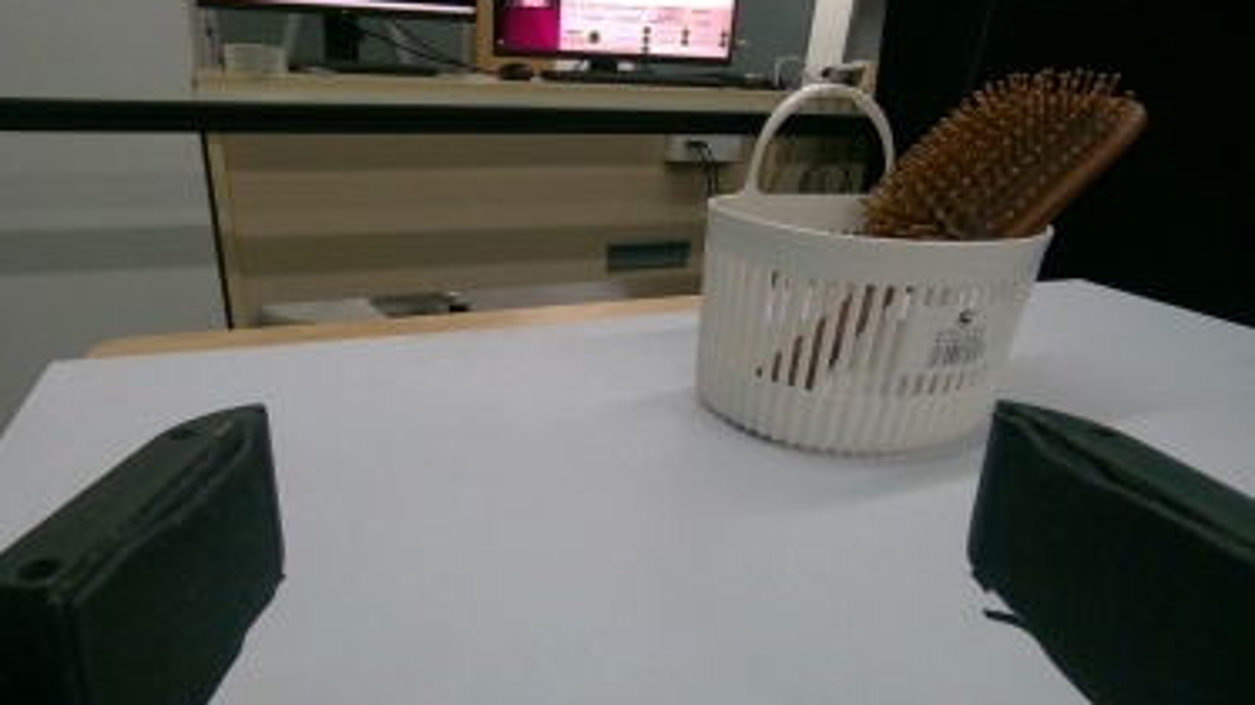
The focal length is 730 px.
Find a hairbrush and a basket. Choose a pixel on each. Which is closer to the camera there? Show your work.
Hairbrush: at (991, 176), depth ≈ 34.8 cm
Basket: at (857, 327), depth ≈ 30.9 cm
Comparison: 30.9 < 34.8
Closer: basket
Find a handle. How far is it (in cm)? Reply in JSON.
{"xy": [817, 92], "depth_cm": 36.8}
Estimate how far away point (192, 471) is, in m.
0.07
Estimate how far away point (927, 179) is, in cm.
36.7
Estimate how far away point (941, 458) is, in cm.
33.8
